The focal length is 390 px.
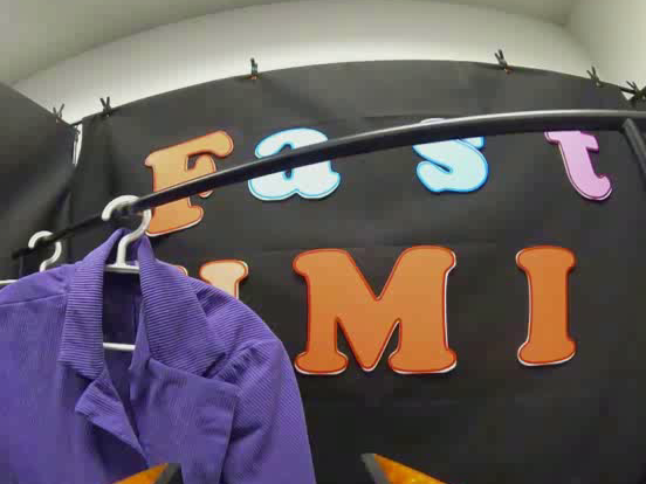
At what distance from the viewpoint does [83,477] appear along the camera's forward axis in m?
0.29

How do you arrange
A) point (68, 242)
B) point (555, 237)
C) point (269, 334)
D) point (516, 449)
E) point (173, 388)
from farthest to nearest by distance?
point (68, 242) > point (555, 237) > point (516, 449) > point (269, 334) > point (173, 388)

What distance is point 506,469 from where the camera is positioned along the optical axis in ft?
2.26

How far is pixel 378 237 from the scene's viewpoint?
0.92 meters

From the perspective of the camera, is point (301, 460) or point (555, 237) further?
point (555, 237)

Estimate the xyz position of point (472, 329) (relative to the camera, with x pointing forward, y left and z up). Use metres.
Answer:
(0.814, -0.357, -0.215)

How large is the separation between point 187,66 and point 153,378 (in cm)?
169.8

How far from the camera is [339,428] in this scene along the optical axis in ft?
2.56

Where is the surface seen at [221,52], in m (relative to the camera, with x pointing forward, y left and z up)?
(1.528, 0.422, 1.047)

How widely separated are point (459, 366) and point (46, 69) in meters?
3.09

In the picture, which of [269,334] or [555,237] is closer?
[269,334]

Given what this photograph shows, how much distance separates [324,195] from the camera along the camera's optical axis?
982 mm

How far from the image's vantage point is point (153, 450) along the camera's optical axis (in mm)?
342

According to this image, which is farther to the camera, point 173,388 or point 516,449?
point 516,449

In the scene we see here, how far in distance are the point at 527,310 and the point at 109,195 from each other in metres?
1.30

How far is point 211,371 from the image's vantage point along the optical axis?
39.1 cm

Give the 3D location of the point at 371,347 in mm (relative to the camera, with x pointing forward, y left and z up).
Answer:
(828, -117, -271)

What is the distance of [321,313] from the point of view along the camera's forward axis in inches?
34.30

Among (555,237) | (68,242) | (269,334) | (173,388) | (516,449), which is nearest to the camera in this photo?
(173,388)

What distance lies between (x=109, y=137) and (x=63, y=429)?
125.4cm

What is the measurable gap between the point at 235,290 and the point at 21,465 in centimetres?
69.5

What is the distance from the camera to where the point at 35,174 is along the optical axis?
1.03m

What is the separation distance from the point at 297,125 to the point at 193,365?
0.90 metres
